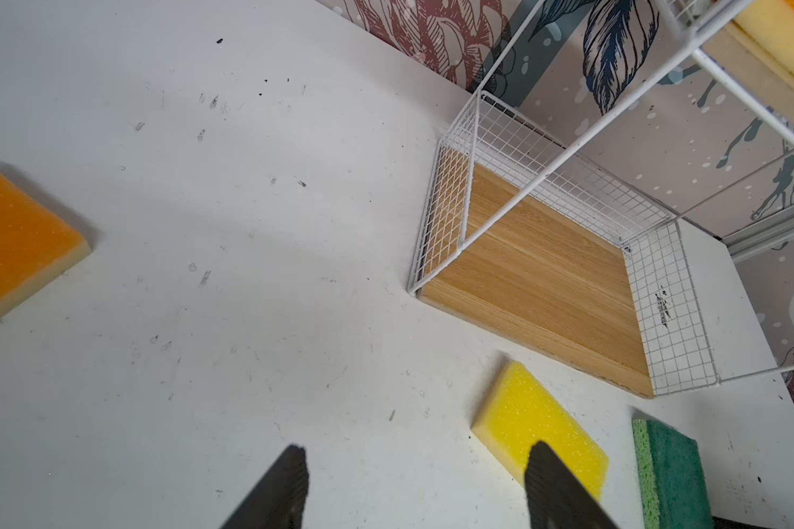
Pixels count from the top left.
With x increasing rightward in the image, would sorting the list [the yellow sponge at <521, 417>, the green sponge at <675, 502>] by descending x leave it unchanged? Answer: no
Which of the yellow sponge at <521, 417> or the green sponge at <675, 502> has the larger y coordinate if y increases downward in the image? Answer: the green sponge
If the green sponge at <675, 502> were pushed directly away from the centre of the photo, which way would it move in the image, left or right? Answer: right
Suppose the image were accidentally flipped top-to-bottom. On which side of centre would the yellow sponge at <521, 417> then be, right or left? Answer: right
